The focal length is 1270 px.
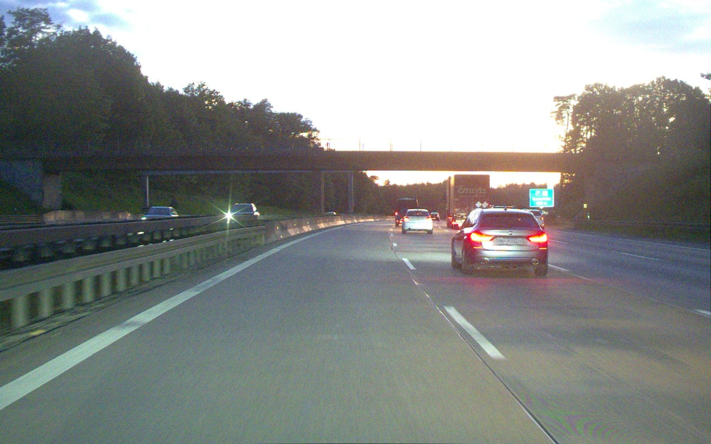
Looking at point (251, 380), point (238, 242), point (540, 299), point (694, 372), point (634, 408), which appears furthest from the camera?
point (238, 242)

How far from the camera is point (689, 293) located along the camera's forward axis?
71.9ft

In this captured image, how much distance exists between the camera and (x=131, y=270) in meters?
22.3

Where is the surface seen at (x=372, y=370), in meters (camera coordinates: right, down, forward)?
(0.18, 1.37, 11.47)

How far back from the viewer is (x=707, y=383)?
35.4 ft

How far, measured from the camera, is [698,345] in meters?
13.9

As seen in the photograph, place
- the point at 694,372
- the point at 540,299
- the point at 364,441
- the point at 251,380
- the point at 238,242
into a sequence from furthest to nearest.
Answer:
the point at 238,242 → the point at 540,299 → the point at 694,372 → the point at 251,380 → the point at 364,441

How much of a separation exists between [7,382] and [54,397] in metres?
0.84

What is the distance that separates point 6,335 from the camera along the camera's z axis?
46.5ft

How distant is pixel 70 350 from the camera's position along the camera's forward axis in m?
12.5

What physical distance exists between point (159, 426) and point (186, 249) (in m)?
17.4

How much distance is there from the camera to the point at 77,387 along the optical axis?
33.2 feet

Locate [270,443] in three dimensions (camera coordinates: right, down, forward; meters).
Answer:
(-0.51, 1.39, 7.88)

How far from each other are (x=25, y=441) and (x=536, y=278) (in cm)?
1890

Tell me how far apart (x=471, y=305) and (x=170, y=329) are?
568 cm

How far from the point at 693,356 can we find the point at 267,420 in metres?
5.76

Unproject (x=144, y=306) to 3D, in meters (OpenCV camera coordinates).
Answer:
(-2.92, 1.24, 17.79)

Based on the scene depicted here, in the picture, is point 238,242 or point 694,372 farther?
point 238,242

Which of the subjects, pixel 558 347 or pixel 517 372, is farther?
pixel 558 347

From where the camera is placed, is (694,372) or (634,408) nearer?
(634,408)

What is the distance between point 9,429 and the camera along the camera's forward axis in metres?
8.27

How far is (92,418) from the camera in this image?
8.70m

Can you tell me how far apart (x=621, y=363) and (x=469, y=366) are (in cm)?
152
